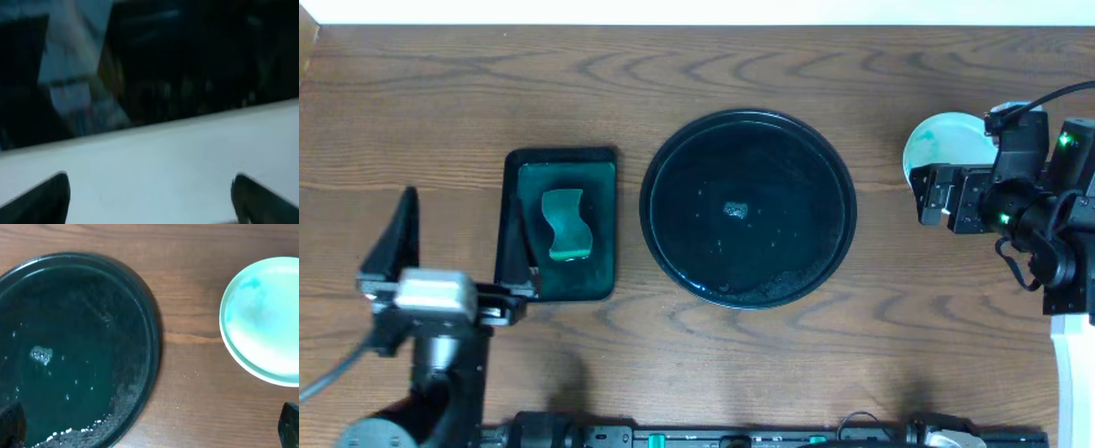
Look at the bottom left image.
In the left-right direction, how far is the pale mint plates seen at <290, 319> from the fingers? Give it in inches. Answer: right: 8.1 in
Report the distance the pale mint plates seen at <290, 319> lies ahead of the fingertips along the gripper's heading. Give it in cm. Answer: about 27.5 cm
